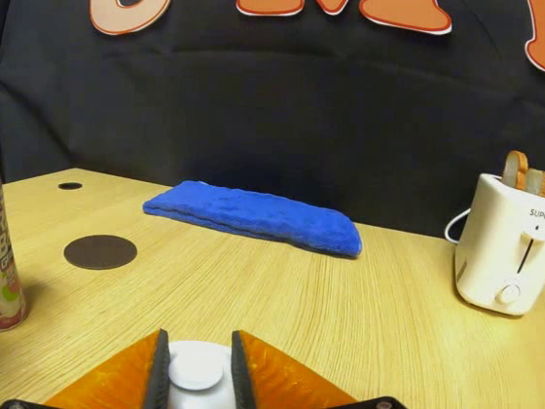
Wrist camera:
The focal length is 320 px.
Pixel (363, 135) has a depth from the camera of 0.517m.
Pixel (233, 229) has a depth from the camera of 0.485m.
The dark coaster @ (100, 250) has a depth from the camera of 0.365m.
